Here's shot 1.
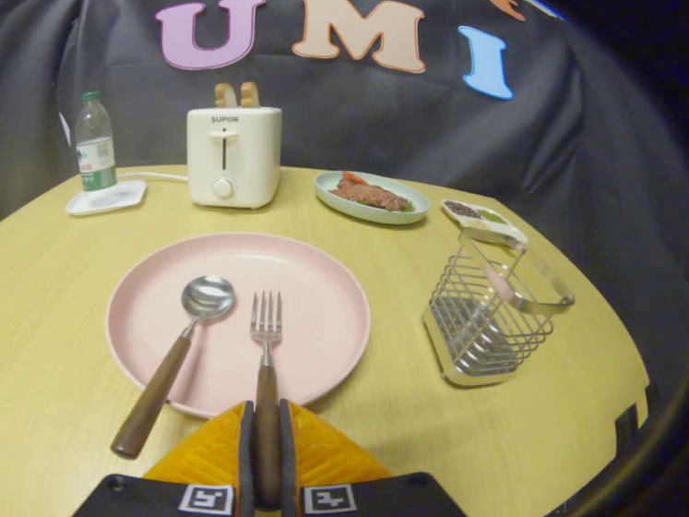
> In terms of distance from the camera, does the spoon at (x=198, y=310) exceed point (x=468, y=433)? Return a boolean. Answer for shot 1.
true
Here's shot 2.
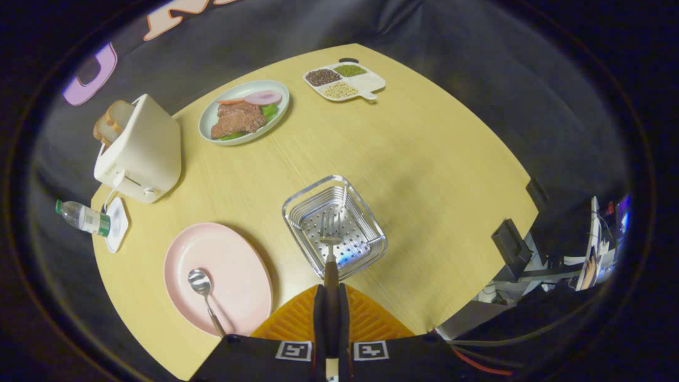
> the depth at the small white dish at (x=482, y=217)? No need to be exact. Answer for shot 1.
Close to 59 cm.
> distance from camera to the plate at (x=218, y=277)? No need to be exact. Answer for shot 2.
24 cm from the camera.
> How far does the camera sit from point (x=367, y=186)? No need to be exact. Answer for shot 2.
32 cm.
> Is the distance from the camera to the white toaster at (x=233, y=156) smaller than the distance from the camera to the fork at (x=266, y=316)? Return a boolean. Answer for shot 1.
false
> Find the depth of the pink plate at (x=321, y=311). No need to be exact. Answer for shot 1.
Roughly 25 cm from the viewpoint.
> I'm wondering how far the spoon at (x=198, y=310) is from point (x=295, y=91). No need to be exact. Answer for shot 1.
Looks like 68 cm.
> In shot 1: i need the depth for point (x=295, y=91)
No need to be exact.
Point (x=295, y=91) sits about 64 cm away.
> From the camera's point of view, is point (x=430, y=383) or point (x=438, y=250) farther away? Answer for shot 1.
My answer is point (x=438, y=250).
